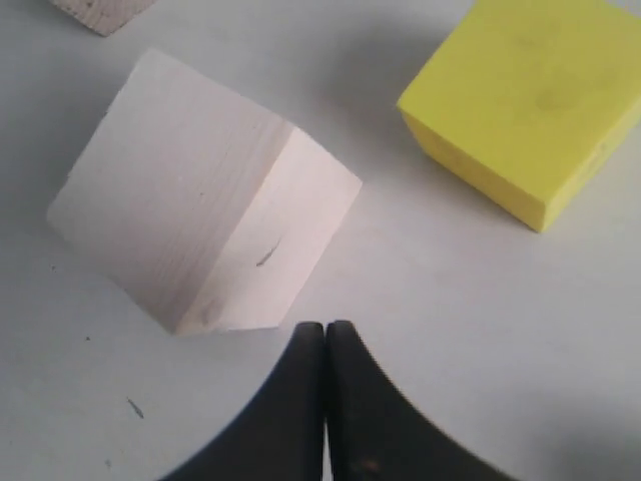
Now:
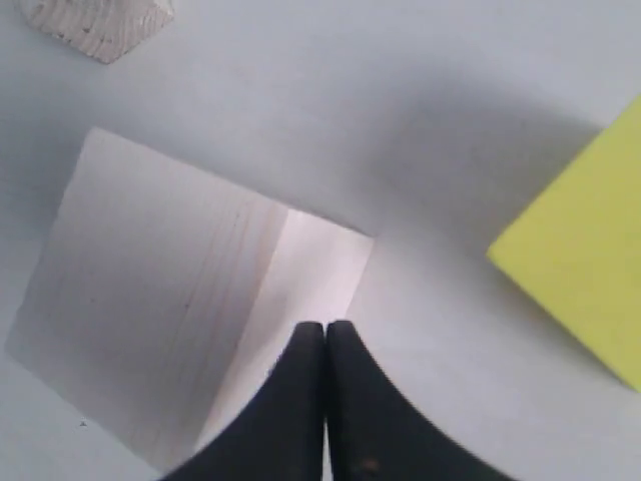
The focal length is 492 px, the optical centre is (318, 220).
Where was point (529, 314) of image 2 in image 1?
[449, 193]
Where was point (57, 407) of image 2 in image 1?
[66, 328]
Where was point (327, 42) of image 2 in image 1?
[288, 1]
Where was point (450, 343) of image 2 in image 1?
[391, 225]
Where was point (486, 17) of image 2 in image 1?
out of view
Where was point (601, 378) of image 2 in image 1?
[504, 234]
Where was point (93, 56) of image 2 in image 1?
[94, 29]
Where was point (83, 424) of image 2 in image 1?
[90, 338]
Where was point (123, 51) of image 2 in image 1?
[119, 24]
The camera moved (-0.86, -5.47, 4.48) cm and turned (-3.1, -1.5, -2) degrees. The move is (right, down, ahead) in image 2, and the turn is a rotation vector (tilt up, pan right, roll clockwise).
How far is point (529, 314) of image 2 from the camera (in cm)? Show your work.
Match in image 1: (449, 193)
Lens distortion: small
With the camera's turn undone = (449, 193) rotated by (3.1, 1.5, 2) degrees = (465, 171)
Shift in y = 171 - 314 = -143 px
Pixels from centre = 171 - 220 = -49 px
Depth = (focal length · move down - pixels from centre · move ahead) / shift = (492 · (-5.47) - (-49) · 4.48) / (-143) = (-2691.24 - (-219.52)) / (-143) = -2471.72 / (-143) = 17.3 cm
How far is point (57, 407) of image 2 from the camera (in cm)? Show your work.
Match in image 1: (66, 328)
Lens distortion: small
With the camera's turn undone = (66, 328) rotated by (3.1, 1.5, 2) degrees = (81, 291)
Shift in y = 291 - 407 = -116 px
Pixels from centre = 291 - 220 = 71 px
Depth = (focal length · move down - pixels from centre · move ahead) / shift = (492 · (-5.47) - 71 · 4.48) / (-116) = (-2691.24 - 318.08) / (-116) = -3009.32 / (-116) = 25.9 cm
